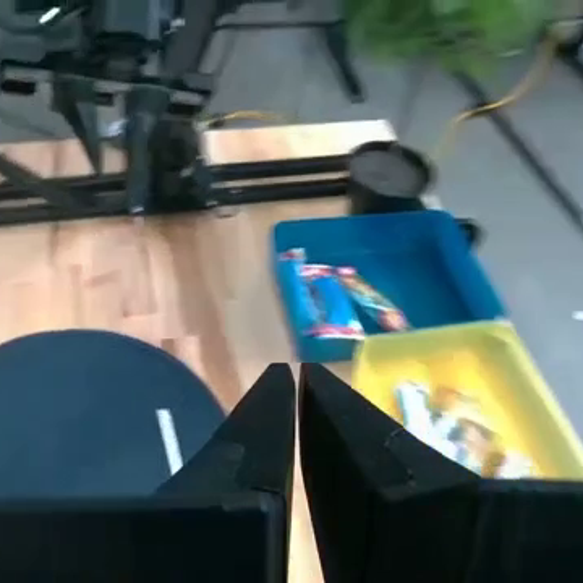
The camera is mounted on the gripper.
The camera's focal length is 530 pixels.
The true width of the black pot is 12 centimeters.
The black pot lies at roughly 72 centimeters from the camera.
